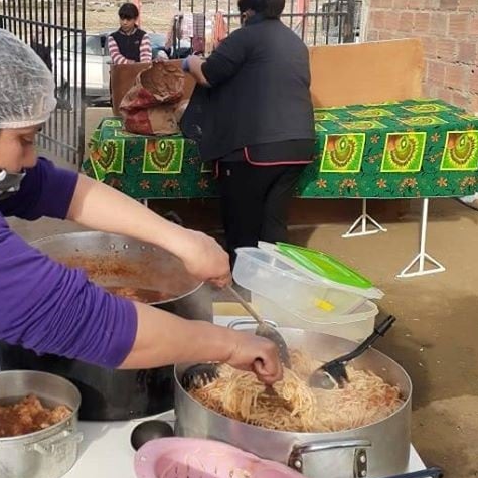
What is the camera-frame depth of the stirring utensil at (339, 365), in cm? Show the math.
Edges: (310, 385), (396, 320)
True size across the line of sight ≈ 22.7 cm
Size in pixels = √((396 - 310)² + (385 - 320)²) = 108 px
Focal length ≈ 760 px
Depth = focal length × true size / size in pixels = 760 × 22.7 / 108 = 159.7 cm
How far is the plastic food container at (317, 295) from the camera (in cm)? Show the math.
Edges: (234, 266), (374, 326)
True size across the line of sight ≈ 40.1 cm
Size in pixels = √((374 - 234)² + (326 - 266)²) = 152 px
Depth = focal length × true size / size in pixels = 760 × 40.1 / 152 = 200.5 cm
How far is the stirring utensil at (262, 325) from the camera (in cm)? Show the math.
Edges: (227, 287), (289, 358)
True size across the line of sight ≈ 21.5 cm
Size in pixels = √((289 - 227)² + (358 - 287)²) = 94 px
Depth = focal length × true size / size in pixels = 760 × 21.5 / 94 = 173.8 cm
